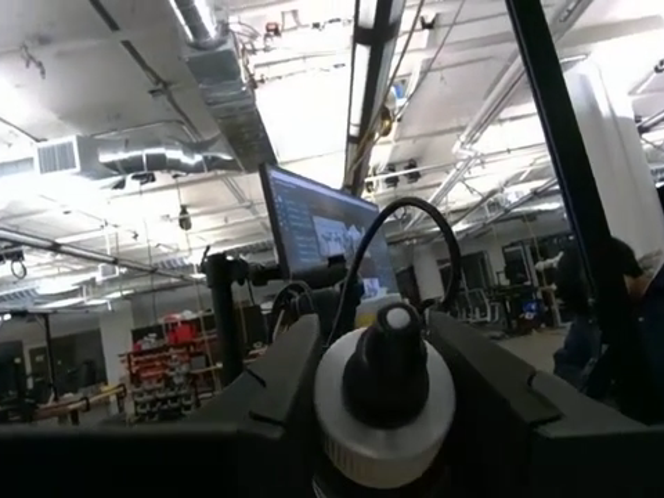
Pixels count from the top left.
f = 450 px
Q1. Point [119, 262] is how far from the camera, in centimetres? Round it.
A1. 516 centimetres

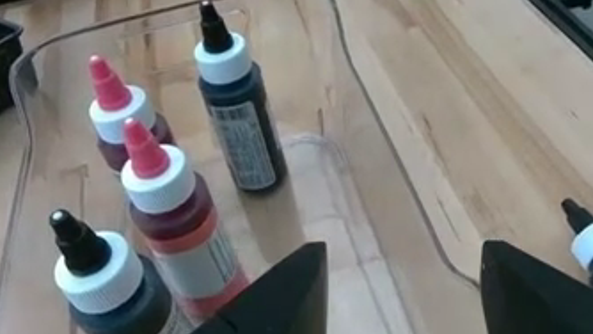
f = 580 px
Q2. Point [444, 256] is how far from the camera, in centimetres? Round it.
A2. 30 centimetres

